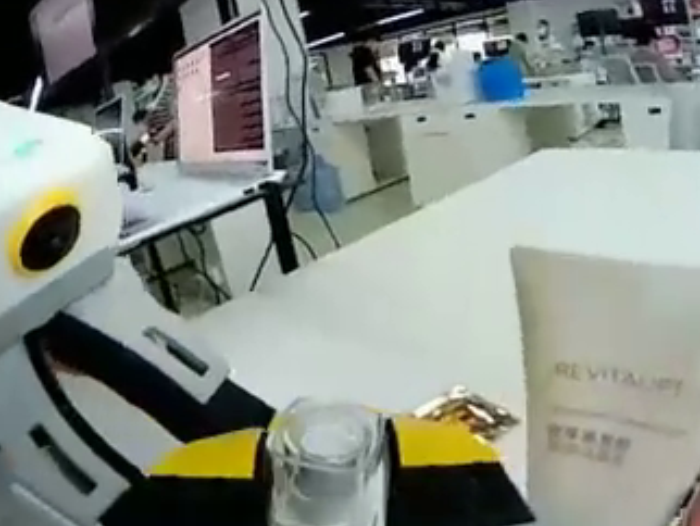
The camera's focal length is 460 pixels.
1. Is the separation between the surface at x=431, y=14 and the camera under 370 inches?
Yes
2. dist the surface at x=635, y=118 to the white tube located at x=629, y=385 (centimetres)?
They're about 234.0 centimetres apart.
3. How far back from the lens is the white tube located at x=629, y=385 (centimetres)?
It's 8.4 centimetres away.
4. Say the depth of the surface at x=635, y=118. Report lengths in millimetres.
I'd say 1854 millimetres.
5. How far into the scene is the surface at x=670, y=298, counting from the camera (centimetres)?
Close to 7.4 centimetres.
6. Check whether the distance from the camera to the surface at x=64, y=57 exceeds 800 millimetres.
Yes
